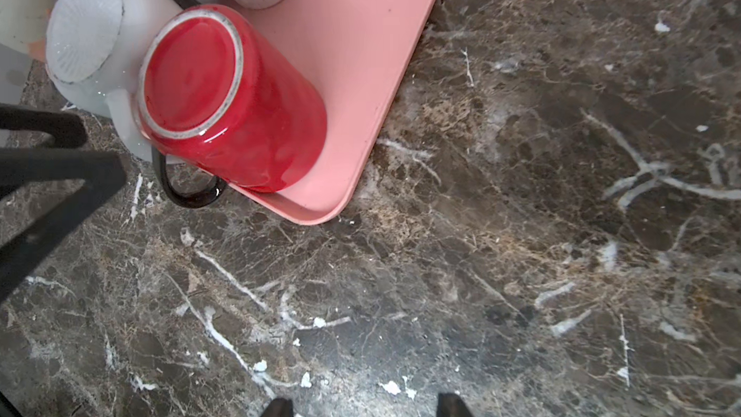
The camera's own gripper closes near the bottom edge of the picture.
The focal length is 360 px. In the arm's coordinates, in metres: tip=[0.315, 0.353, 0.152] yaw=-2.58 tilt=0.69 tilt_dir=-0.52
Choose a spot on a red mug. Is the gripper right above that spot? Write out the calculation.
Red mug: pixel (230, 111)
Where the gripper would land: (441, 326)
Gap right in the image ~ -0.088 m
Gap up in the image ~ 0.110 m
Image right, in the arm's axes = (cos(yaw), sin(yaw)) = (cos(-2.58), sin(-2.58)) = (-0.846, -0.533)
Image up, in the arm's axes = (-sin(yaw), cos(yaw)) = (0.533, -0.846)
Move = gap right * image right + gap up * image up = -0.088 * (-0.846, -0.533) + 0.110 * (0.533, -0.846) = (0.133, -0.046) m
Target = tip + move = (0.315, 0.353) + (0.133, -0.046) = (0.448, 0.307) m
Distance to move = sqrt(0.133**2 + (-0.046)**2) = 0.141 m
Lined up (within 0.02 m)? 0.141 >= 0.02, so no
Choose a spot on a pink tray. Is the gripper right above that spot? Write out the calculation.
Pink tray: pixel (346, 25)
Where the gripper would land: (441, 326)
Gap right in the image ~ -0.061 m
Gap up in the image ~ 0.200 m
Image right, in the arm's axes = (cos(yaw), sin(yaw)) = (cos(-2.58), sin(-2.58)) = (-0.846, -0.533)
Image up, in the arm's axes = (-sin(yaw), cos(yaw)) = (0.533, -0.846)
Move = gap right * image right + gap up * image up = -0.061 * (-0.846, -0.533) + 0.200 * (0.533, -0.846) = (0.158, -0.137) m
Target = tip + move = (0.315, 0.353) + (0.158, -0.137) = (0.473, 0.216) m
Distance to move = sqrt(0.158**2 + (-0.137)**2) = 0.209 m
Lined up (within 0.02 m)? 0.209 >= 0.02, so no
